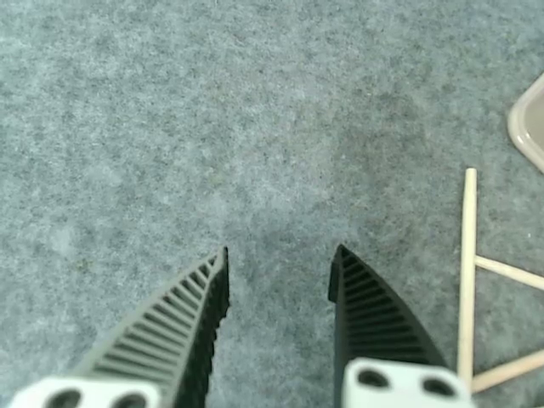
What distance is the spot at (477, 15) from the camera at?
about 18.0 centimetres
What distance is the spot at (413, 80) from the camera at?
about 17.4 centimetres
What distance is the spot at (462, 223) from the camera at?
about 17.2 centimetres
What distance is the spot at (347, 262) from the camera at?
about 11.9 centimetres
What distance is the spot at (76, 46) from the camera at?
about 17.2 centimetres
